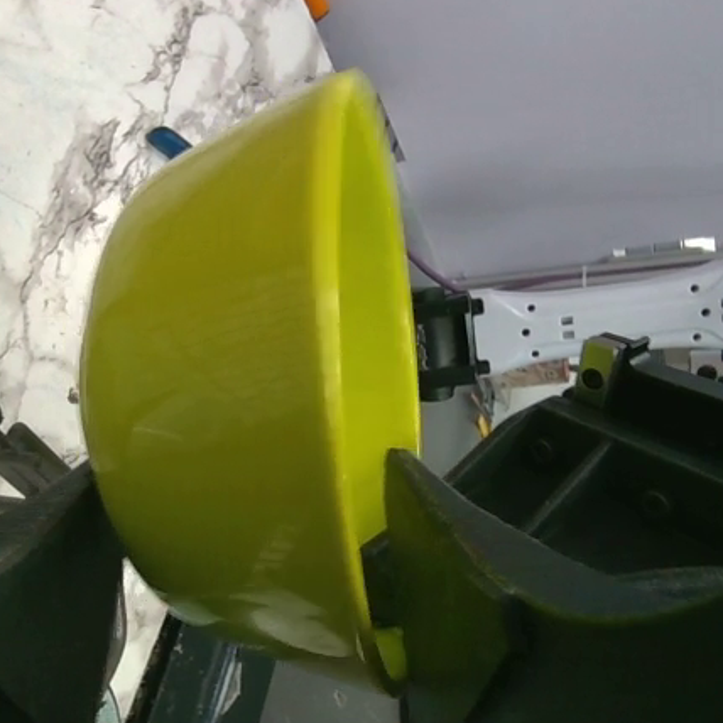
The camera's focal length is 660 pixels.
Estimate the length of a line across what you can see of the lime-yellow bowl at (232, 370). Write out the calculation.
Real span ≈ 8.4 cm
Opposite edges: (236, 127), (260, 645)
Apparent span = √((260 − 236)² + (645 − 127)²) = 519 px
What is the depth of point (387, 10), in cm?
63.7
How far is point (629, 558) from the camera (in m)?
0.146
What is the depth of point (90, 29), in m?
0.385
